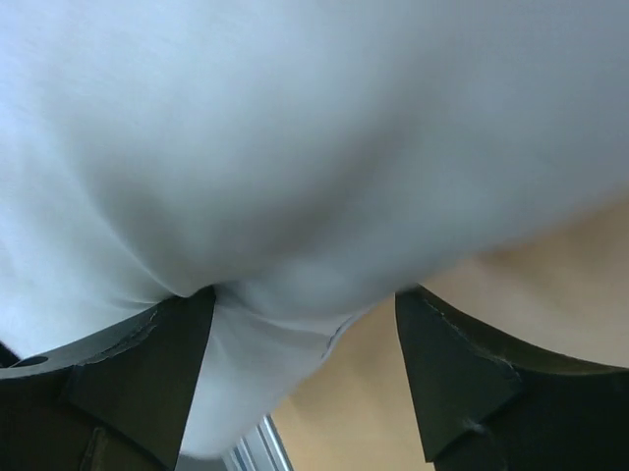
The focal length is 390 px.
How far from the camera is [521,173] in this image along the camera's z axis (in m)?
0.114

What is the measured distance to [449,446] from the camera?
0.296 feet

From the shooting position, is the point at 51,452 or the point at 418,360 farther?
the point at 418,360

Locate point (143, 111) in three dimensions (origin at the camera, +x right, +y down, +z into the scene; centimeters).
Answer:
(-5.0, -3.7, 11.3)

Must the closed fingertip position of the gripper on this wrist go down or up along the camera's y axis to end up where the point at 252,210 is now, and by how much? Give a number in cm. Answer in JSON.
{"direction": "up", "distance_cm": 2.8}

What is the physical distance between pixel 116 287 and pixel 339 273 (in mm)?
78

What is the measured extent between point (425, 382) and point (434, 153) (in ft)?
0.219

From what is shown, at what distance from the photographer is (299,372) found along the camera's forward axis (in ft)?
0.532

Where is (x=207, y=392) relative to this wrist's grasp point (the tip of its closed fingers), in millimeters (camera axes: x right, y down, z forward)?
(-39, 46, 12)

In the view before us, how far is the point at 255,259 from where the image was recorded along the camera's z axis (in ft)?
0.430

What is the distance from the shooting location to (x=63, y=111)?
0.116m

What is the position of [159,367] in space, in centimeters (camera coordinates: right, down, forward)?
(-4.0, 3.4, 10.0)

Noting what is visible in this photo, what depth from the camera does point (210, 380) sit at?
0.158 m

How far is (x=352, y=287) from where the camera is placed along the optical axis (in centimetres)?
13.6

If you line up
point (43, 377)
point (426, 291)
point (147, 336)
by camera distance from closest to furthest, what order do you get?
point (43, 377)
point (147, 336)
point (426, 291)

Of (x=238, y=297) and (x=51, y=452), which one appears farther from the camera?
(x=238, y=297)

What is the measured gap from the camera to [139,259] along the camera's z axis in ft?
0.429

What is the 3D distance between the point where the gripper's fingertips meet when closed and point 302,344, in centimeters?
2.4

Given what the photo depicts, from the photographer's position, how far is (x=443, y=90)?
0.349ft

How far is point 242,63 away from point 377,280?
8.1cm

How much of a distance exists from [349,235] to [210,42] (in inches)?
2.72

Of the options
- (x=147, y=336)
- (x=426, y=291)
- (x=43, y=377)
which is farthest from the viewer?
(x=426, y=291)

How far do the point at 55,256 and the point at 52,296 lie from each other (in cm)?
1.6

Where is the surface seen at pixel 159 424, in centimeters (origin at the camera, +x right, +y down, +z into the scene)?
(-4.0, 4.9, 9.9)

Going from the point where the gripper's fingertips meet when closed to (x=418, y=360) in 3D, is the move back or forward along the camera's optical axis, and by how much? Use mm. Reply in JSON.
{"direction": "back", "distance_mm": 31}

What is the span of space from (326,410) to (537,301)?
154 millimetres

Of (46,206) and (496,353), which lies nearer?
(496,353)
